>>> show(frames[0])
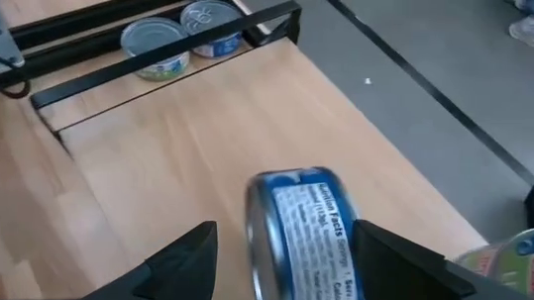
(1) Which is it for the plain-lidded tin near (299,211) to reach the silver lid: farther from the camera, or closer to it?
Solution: farther
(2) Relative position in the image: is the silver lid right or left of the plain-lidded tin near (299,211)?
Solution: left
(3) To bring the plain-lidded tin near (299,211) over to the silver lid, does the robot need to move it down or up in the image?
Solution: up
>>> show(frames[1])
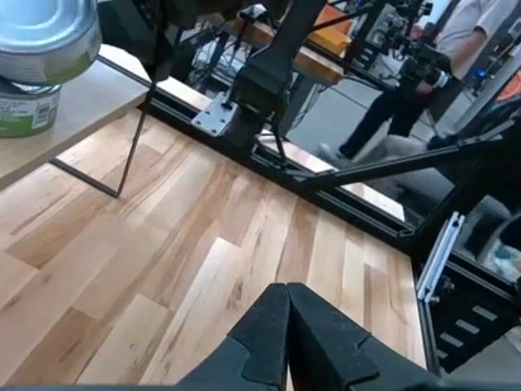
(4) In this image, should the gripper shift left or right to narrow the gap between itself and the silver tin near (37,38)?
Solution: left
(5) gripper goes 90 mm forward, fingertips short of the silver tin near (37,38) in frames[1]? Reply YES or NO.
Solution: YES
